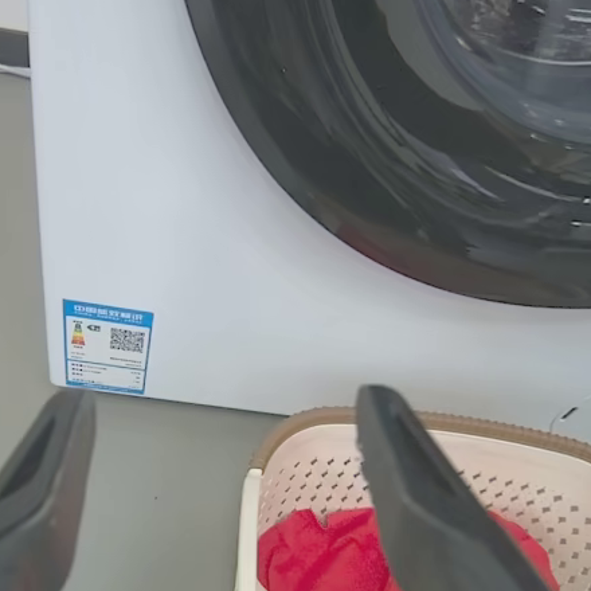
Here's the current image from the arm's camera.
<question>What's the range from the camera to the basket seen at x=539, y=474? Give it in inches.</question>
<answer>around 20.9 in</answer>
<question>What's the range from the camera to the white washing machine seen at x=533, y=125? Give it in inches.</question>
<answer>around 15.2 in</answer>
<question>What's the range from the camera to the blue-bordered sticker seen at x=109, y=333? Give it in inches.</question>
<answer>around 21.6 in</answer>
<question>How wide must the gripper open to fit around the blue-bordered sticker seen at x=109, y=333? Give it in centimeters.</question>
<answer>around 7.0 cm</answer>
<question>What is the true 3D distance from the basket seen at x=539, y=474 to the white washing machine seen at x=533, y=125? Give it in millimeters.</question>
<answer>around 282 mm</answer>
